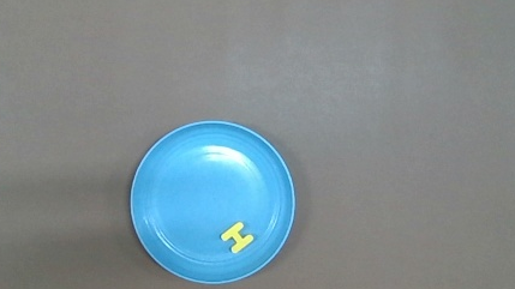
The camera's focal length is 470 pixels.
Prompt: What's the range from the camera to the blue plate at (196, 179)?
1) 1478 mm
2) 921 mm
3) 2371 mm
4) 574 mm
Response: 4

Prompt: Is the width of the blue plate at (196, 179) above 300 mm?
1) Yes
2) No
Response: 2

